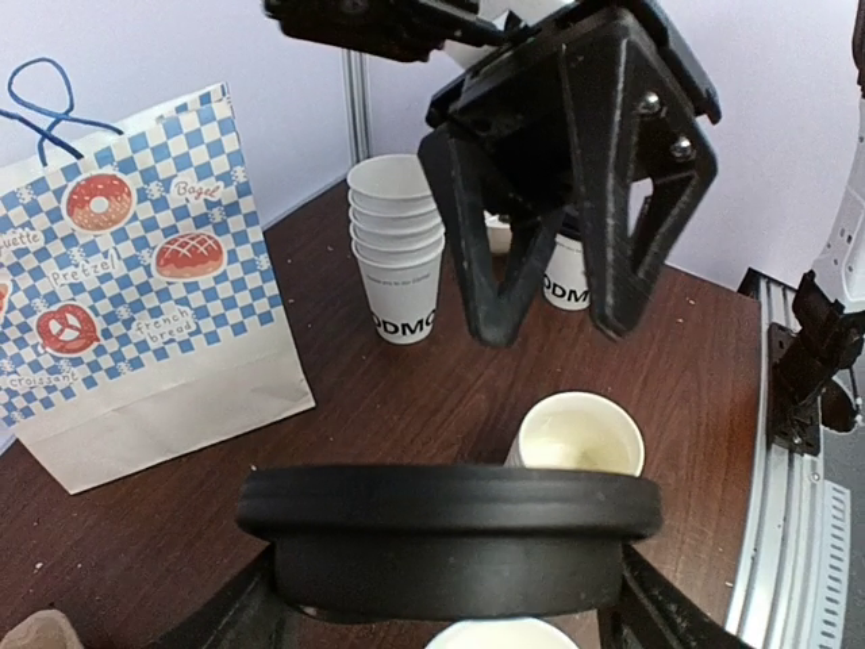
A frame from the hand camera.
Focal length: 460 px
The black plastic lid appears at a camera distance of 60 mm.
